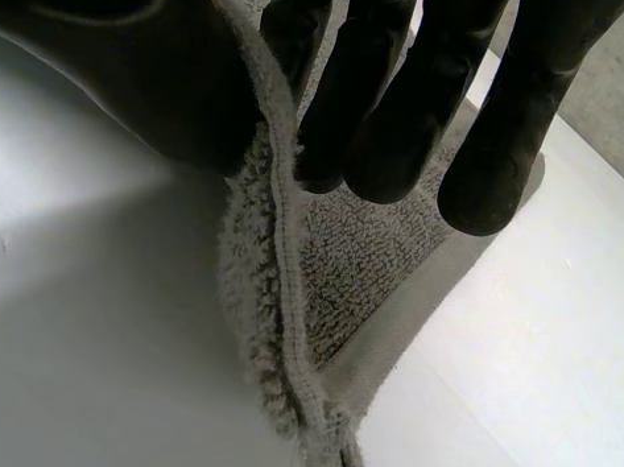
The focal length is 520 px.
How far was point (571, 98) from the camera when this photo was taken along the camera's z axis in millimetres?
617

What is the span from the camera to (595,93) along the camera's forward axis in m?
0.604

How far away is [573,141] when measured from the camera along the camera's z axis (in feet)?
1.938

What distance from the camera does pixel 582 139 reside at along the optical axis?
0.623 meters
